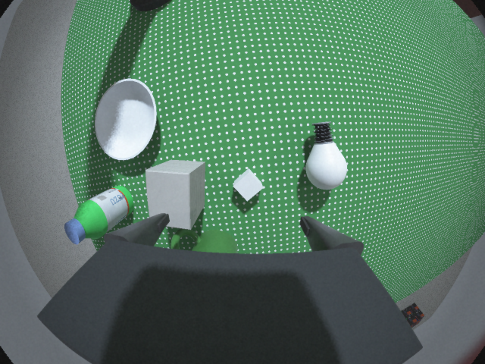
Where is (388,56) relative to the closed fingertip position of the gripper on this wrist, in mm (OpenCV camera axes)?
(259, -245, 49)

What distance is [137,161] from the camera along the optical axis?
24.4cm

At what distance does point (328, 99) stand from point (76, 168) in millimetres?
449

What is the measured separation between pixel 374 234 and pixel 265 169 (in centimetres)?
24.8

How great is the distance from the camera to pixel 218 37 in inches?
7.73

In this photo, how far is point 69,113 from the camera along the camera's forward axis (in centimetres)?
22.0

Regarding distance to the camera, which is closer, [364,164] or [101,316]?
[101,316]

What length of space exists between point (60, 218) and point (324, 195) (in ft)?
7.05

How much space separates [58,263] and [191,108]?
2876 millimetres

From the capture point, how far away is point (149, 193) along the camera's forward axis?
177 mm

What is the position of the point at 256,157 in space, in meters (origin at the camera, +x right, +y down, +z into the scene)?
(0.019, -0.033, 0.240)

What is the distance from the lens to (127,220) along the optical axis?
0.890 ft

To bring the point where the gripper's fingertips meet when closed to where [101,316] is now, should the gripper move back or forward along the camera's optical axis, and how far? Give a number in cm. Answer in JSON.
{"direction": "back", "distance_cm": 10.4}

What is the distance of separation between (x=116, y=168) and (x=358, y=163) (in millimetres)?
383

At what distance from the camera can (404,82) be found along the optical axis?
197mm

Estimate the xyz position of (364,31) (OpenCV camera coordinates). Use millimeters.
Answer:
(204, -251, 179)

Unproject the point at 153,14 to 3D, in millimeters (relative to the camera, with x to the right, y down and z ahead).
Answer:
(-146, -273, 179)

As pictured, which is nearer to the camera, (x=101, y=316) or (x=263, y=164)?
(x=101, y=316)

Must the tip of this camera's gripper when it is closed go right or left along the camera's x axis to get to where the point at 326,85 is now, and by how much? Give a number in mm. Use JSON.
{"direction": "right", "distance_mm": 124}

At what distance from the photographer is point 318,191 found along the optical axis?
0.825 ft

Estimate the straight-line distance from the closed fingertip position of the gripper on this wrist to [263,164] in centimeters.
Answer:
12.2

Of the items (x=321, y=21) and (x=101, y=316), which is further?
(x=321, y=21)

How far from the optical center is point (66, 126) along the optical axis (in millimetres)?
226

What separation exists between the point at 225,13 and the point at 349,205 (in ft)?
1.16

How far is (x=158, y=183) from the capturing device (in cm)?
17.4
